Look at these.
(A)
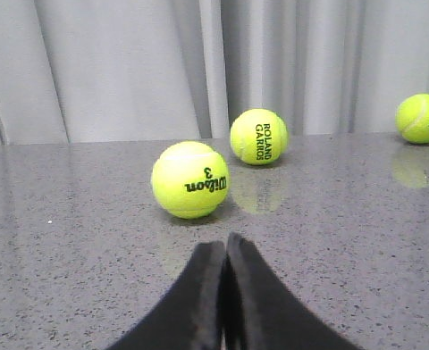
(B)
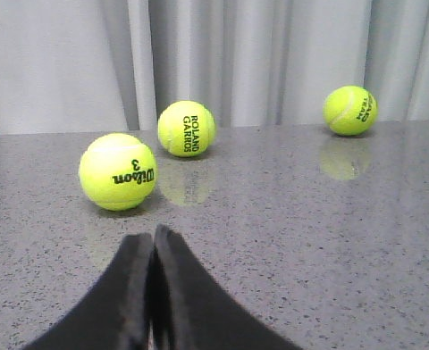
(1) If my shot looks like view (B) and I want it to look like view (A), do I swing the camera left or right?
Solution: left
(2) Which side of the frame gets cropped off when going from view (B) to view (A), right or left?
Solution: right
